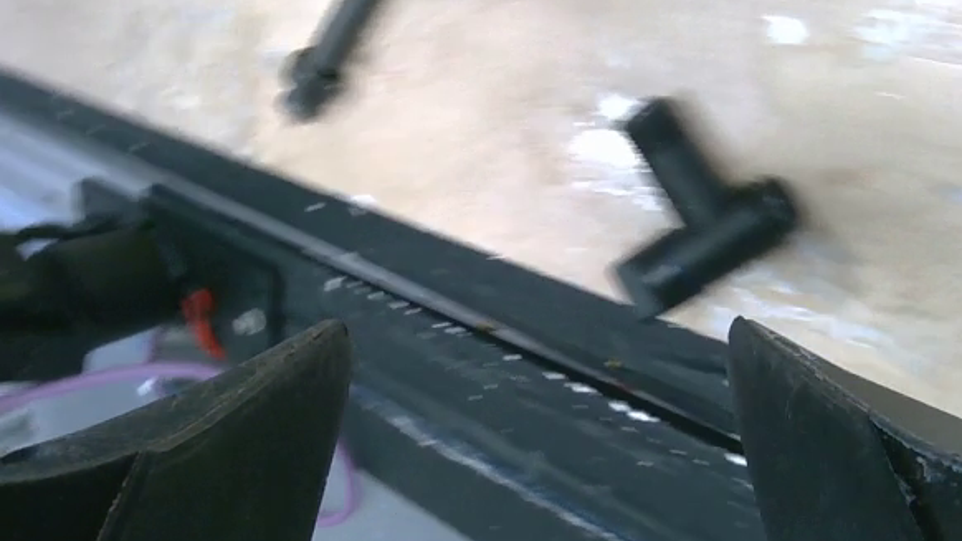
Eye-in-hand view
<question>Tell me how far the end effector's fingertips are from the black cylindrical fitting at (696, 191). Report lengths in inches.</question>
<answer>~3.4 inches</answer>
<question>Say how far the tool tip is from the short black T-shaped fitting at (733, 222). Report lengths in inches.</question>
<answer>~3.3 inches</answer>
